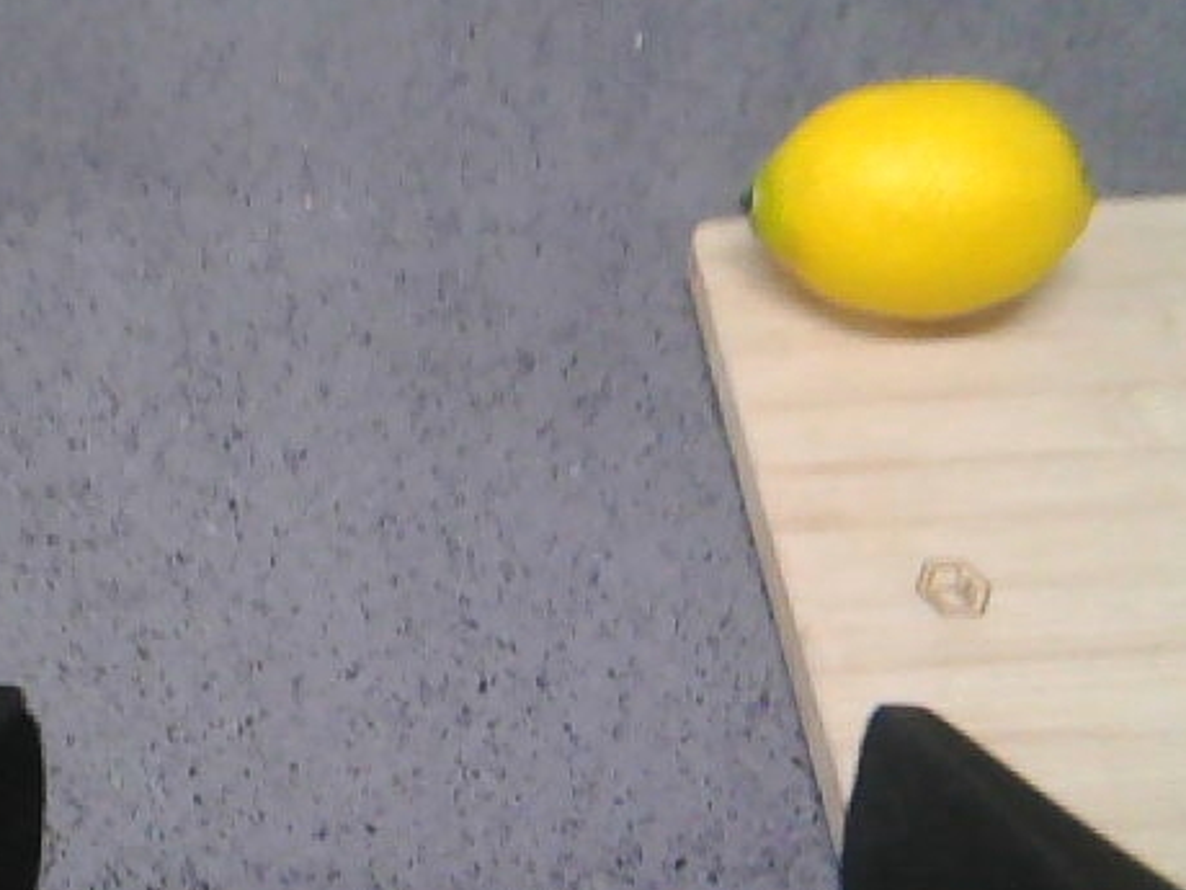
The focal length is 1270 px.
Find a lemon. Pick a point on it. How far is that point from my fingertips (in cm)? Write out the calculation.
Where the fingertips would meet: pixel (450, 784), depth ≈ 11.6 cm
Lemon: pixel (924, 197), depth ≈ 32.3 cm
Forward = object depth − fingertip depth = 32.3 − 11.6 = 20.7 cm
Right of the fingertips ≈ 11.9 cm
Down from the fingertips ≈ -9.0 cm
Straight-line distance = √(forward² + right² + down²) = √(20.7² + 11.9² + (-9.0)²) = 25.5 cm
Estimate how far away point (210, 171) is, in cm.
43.9
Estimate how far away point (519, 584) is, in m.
0.333
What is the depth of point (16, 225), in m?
0.423
